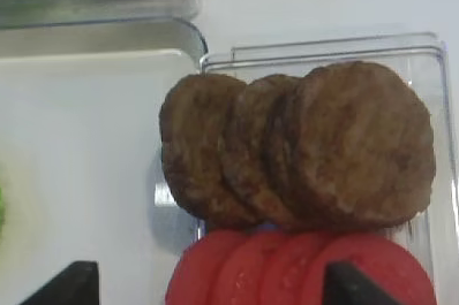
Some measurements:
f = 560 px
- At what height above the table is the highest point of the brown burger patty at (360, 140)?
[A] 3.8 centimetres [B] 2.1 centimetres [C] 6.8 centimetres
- C
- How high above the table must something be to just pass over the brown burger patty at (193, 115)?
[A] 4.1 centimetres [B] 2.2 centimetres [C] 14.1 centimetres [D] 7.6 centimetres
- D
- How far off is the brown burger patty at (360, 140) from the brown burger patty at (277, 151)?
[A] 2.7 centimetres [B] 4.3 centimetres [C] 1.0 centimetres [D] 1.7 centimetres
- B
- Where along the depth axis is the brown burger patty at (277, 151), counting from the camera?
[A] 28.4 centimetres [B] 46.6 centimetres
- A
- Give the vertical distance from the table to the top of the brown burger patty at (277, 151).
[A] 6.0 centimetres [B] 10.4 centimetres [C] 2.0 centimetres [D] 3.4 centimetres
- A
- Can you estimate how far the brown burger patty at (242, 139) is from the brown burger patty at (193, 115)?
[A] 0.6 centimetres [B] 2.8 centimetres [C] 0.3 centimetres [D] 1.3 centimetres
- B
